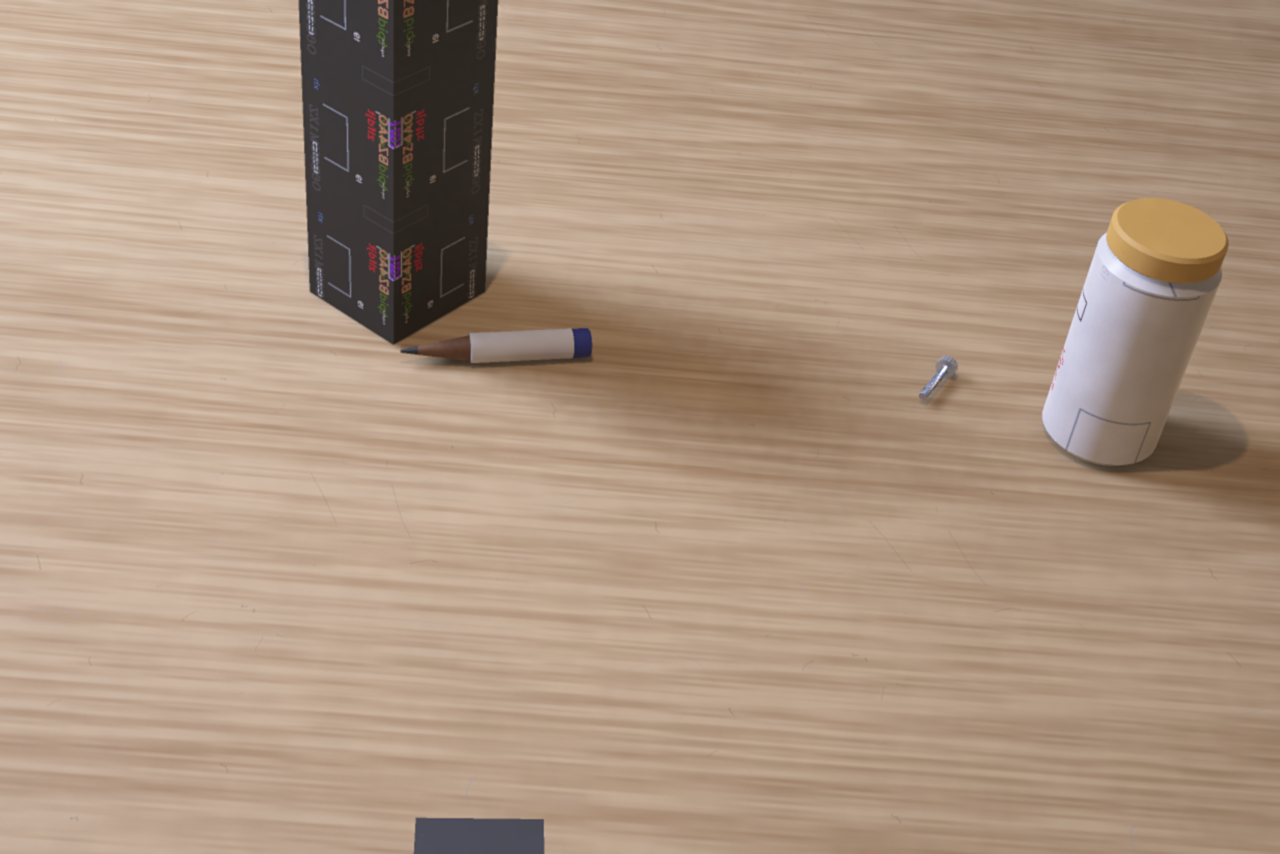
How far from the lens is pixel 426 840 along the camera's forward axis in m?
0.617

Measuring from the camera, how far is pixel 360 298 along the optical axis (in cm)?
91.7

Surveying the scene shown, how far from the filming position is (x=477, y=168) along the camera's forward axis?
90.0 cm

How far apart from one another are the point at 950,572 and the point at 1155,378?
0.493ft

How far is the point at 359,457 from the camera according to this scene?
0.846 meters

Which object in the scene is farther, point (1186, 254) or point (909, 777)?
point (1186, 254)

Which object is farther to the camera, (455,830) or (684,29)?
(684,29)

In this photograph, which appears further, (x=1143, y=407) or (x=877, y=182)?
(x=877, y=182)

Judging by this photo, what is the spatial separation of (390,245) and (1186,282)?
40.6 centimetres

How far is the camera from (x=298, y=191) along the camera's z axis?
3.366 feet

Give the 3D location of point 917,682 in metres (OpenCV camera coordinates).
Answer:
(0.128, 0.118, 0.765)

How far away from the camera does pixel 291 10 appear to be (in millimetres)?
1205

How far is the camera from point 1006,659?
30.79 inches

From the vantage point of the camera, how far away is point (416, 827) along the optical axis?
62.1 cm

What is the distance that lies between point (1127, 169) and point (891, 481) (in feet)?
1.312

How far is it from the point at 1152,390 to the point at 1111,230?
0.088m

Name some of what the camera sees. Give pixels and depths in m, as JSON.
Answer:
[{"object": "jar", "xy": [1134, 330], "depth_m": 0.836}, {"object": "marker", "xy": [511, 346], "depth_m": 0.906}]

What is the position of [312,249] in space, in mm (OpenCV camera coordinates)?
(-182, -99, 925)
